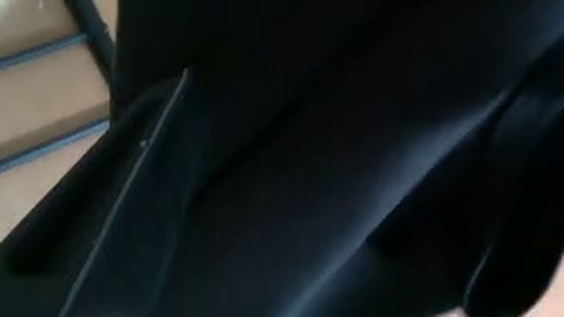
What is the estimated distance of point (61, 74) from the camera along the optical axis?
3.724 feet

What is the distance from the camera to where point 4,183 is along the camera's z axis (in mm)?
1071

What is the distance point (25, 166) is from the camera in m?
1.085

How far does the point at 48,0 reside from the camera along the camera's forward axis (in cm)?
115.8
